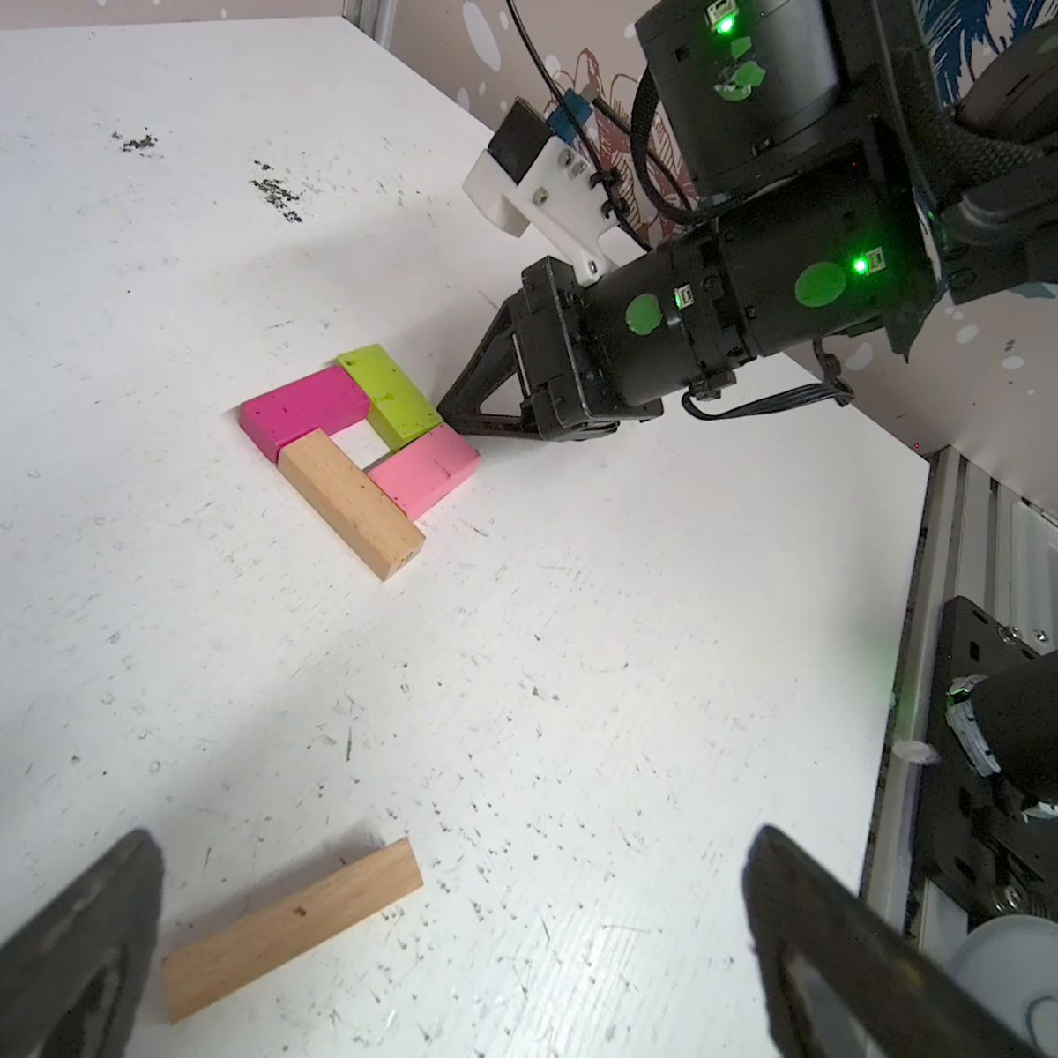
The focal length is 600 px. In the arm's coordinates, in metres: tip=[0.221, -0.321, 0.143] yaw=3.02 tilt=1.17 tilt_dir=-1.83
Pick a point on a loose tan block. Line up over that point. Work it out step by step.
Loose tan block: pixel (288, 924)
Where the gripper would land: (334, 934)
Gap right in the picture ≈ -0.013 m
Gap up in the picture ≈ 0.002 m
Picture right, in the arm's axes = (cos(yaw), sin(yaw)) = (cos(3.02), sin(3.02)) = (-0.993, 0.121)
Picture up, in the arm's axes = (-sin(yaw), cos(yaw)) = (-0.121, -0.993)
Move = gap right · picture right + gap up · picture up = -0.013 · (-0.993, 0.121) + 0.002 · (-0.121, -0.993) = (0.013, -0.004) m
Goal = tip + move = (0.221, -0.321) + (0.013, -0.004) = (0.234, -0.325) m
Distance to move = √(0.013² + (-0.004)²) = 0.014 m
Lined up to begin with (within 0.02 m)? 0.014 < 0.02, so yes
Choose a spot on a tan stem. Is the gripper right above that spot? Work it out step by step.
Tan stem: pixel (353, 503)
Where the gripper would land: (334, 934)
Gap right in the picture ≈ -0.009 m (measured in the arm's xy plane; from this camera angle, the point appears right of the landing spot)
Gap up in the picture ≈ 0.157 m
Picture right, in the arm's axes = (cos(yaw), sin(yaw)) = (cos(3.02), sin(3.02)) = (-0.993, 0.121)
Picture up, in the arm's axes = (-sin(yaw), cos(yaw)) = (-0.121, -0.993)
Move = gap right · picture right + gap up · picture up = -0.009 · (-0.993, 0.121) + 0.157 · (-0.121, -0.993) = (-0.010, -0.157) m
Goal = tip + move = (0.221, -0.321) + (-0.010, -0.157) = (0.211, -0.478) m
Distance to move = √((-0.010)² + (-0.157)²) = 0.157 m
Lined up (within 0.02 m)? 0.157 ≥ 0.02, so no
